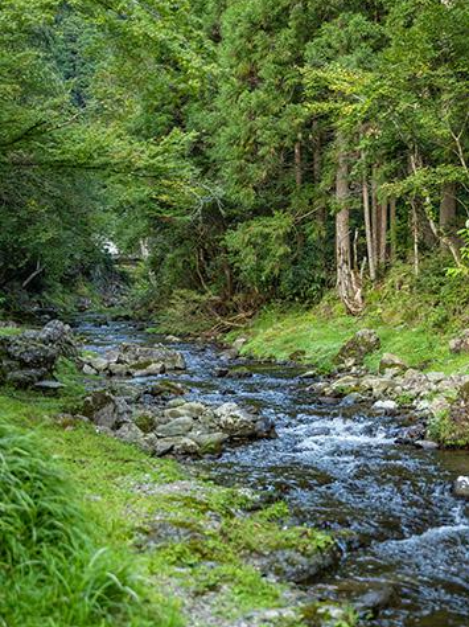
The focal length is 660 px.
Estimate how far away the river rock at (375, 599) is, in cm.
535.2
